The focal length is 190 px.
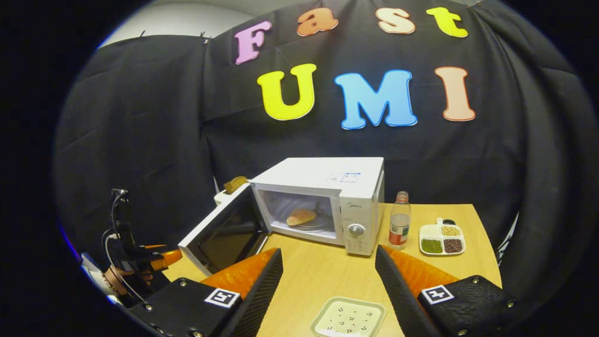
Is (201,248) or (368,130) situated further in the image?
(368,130)

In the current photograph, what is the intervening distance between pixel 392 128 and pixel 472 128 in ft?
1.27

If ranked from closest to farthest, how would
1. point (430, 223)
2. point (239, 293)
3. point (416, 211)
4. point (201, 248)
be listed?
point (239, 293), point (201, 248), point (430, 223), point (416, 211)

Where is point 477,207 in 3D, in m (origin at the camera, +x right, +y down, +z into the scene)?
(0.853, 0.213, 0.563)

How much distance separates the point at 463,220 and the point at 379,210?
1.275ft

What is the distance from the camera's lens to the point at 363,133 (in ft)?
2.54

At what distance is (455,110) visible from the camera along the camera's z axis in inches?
21.50

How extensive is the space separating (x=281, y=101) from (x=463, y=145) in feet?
2.96

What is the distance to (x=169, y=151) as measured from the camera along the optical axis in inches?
37.73

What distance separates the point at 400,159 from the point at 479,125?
0.44 metres

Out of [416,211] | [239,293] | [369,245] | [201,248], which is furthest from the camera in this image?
[416,211]

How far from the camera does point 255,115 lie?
0.97 m

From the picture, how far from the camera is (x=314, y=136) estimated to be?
87.9 centimetres

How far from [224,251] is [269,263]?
15.55 inches

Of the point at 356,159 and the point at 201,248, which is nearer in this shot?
the point at 201,248

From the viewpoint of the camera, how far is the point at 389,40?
1.906 ft

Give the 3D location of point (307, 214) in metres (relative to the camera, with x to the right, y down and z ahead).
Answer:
(0.028, 0.189, 0.658)

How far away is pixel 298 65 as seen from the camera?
2.604 ft

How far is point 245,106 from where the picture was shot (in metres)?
0.96

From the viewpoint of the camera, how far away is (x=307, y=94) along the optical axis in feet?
2.70

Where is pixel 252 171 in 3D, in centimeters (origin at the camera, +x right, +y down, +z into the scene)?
(-28.5, 1.8, 109.1)

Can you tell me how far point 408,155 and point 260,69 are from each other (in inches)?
35.67
